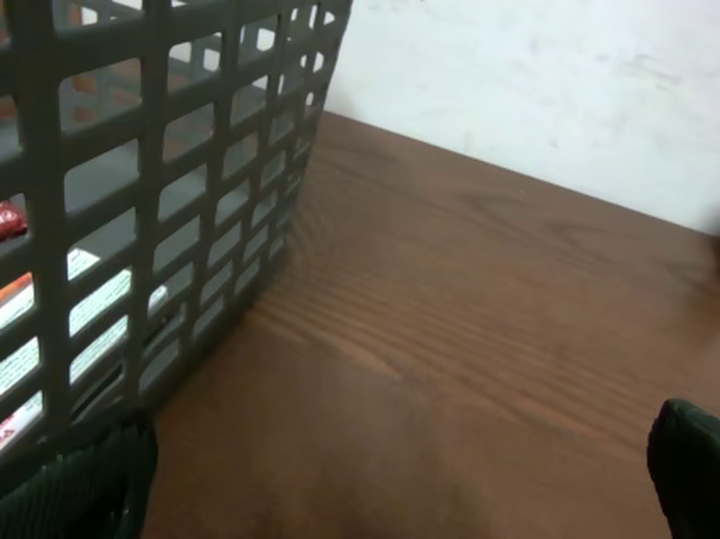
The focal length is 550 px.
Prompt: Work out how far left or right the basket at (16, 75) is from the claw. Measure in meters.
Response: Left by 0.075 meters.

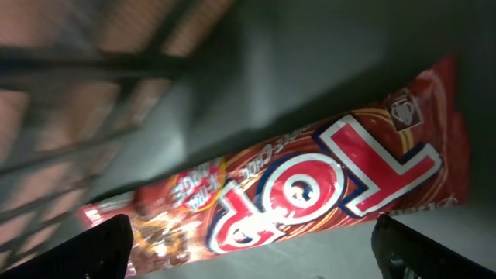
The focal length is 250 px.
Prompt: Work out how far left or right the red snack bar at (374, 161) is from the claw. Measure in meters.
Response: Right by 0.045 meters.

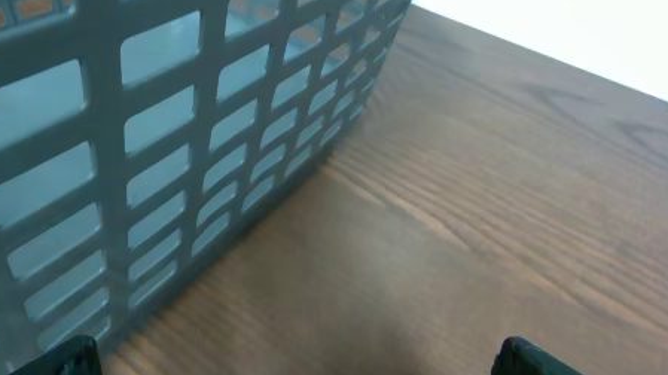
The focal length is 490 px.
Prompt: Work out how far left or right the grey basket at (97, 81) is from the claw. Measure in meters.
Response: Left by 0.043 meters.

